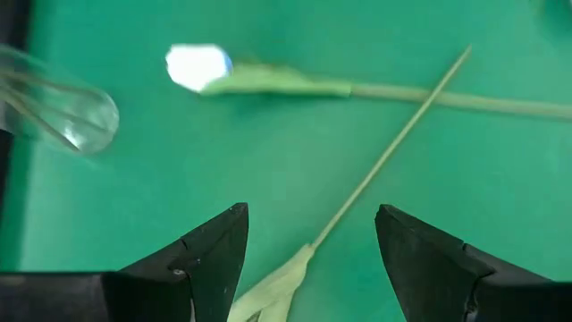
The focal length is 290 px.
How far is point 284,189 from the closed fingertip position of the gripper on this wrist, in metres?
0.107

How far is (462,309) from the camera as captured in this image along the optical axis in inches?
2.51

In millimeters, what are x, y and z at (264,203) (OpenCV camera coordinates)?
(-18, 29, 216)

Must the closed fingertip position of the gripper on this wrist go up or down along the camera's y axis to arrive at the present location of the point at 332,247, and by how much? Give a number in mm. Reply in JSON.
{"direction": "down", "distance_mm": 39}

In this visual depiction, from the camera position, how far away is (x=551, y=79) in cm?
20.6

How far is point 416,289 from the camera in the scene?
82 mm

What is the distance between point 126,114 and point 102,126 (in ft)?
0.073

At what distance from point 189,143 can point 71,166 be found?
0.356ft

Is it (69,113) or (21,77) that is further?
(69,113)

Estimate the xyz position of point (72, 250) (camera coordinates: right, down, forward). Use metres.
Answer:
(-0.173, 0.070, 0.230)

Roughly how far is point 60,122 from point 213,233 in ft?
0.690

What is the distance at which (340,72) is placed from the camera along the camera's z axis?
23.1cm

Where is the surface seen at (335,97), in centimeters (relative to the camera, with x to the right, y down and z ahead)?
(3.7, -5.2, 22.6)

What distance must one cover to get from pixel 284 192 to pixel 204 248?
14.9cm

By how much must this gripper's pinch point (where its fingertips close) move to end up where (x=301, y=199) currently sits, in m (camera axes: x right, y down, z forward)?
(-0.001, 0.006, 0.103)

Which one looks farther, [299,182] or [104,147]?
[104,147]

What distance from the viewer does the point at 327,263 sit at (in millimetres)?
200

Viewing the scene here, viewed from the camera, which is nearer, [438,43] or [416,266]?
[416,266]

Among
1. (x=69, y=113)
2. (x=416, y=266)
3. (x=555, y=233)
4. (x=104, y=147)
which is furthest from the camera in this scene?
(x=104, y=147)

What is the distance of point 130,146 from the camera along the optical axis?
9.62 inches

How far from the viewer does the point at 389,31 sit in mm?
233

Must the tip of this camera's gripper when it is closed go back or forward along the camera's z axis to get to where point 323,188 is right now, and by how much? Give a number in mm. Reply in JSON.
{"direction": "forward", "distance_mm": 102}

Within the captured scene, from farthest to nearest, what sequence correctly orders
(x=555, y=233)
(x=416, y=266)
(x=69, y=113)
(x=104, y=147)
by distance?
(x=104, y=147) → (x=69, y=113) → (x=555, y=233) → (x=416, y=266)

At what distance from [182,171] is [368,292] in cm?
16.4

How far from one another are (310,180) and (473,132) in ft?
0.396

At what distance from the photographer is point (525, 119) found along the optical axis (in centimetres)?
20.2

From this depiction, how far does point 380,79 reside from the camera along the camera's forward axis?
224 millimetres
